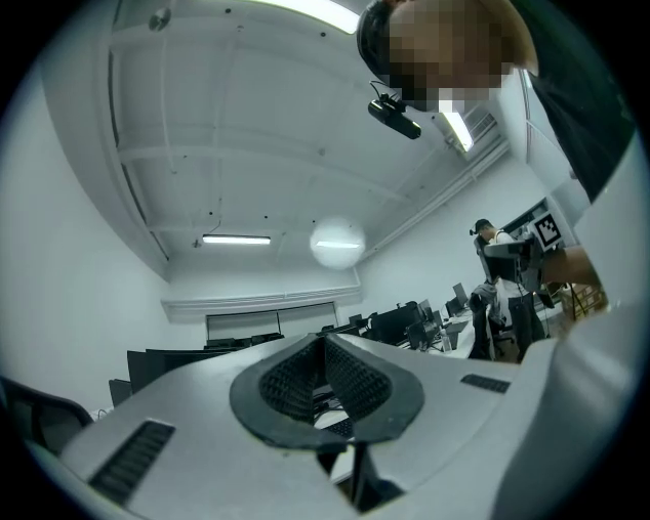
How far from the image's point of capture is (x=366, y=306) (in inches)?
199.37

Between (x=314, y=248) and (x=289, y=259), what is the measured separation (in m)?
0.830

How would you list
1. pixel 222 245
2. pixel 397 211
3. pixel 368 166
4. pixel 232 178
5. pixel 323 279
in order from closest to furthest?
pixel 232 178
pixel 368 166
pixel 222 245
pixel 397 211
pixel 323 279

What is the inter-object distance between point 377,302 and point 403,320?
10.150 feet

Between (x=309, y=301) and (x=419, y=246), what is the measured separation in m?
3.386

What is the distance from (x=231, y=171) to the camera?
2005mm

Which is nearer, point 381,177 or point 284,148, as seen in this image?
point 284,148

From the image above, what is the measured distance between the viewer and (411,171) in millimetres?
2707

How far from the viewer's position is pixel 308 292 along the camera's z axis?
407.1 centimetres

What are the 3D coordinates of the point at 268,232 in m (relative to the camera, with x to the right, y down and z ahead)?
(-1.354, -0.649, 3.527)

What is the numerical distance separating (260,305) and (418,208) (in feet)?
15.004

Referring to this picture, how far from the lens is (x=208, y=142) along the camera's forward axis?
1.483 meters

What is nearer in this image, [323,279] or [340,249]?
[323,279]

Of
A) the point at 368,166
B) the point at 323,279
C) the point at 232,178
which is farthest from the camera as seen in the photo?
the point at 323,279

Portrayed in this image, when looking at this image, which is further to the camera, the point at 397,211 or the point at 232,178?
the point at 397,211

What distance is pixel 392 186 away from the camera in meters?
3.122

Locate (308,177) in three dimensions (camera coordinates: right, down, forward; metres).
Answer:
(-0.297, -1.461, 2.532)

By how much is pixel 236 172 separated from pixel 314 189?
141.6 centimetres

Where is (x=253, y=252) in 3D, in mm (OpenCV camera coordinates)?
(-1977, -213, 4066)

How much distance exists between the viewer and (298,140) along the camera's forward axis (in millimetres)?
1895

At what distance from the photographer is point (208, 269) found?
3.418 meters

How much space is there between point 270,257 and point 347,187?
9.219 ft

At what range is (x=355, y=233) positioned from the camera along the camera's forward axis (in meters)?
4.629
